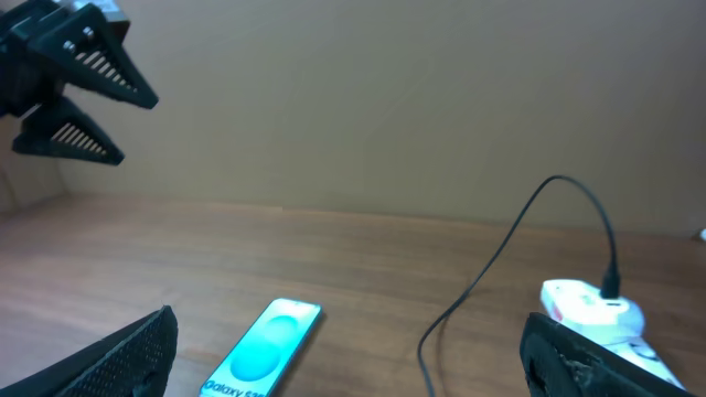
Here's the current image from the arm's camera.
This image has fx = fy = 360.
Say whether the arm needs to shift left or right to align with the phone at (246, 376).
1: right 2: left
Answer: 2
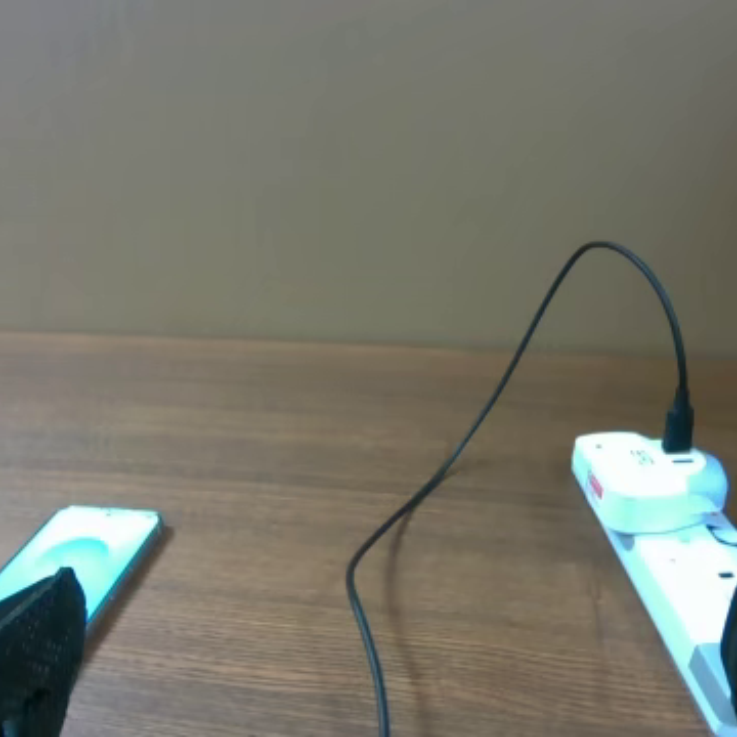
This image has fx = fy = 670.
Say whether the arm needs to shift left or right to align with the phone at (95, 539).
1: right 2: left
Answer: 2
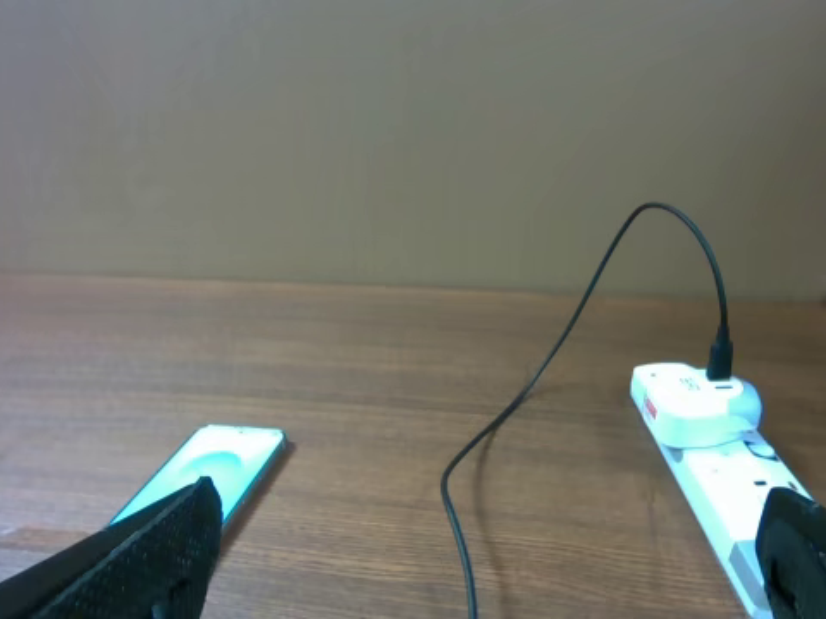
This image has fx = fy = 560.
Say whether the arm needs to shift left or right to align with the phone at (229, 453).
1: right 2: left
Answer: 2
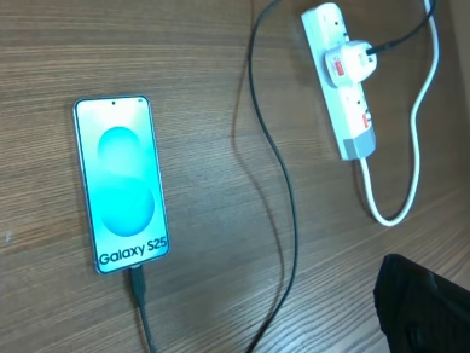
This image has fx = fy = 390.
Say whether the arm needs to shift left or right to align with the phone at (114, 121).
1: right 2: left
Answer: 2
